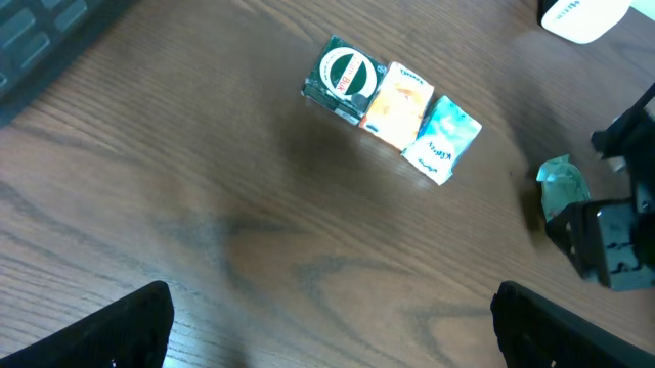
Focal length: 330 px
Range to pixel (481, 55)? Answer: About 39.6cm.
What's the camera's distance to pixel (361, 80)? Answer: About 30.6cm.
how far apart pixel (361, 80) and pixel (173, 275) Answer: About 22.8cm.
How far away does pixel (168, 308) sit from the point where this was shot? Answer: About 9.6cm.
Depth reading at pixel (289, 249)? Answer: About 27.6cm.
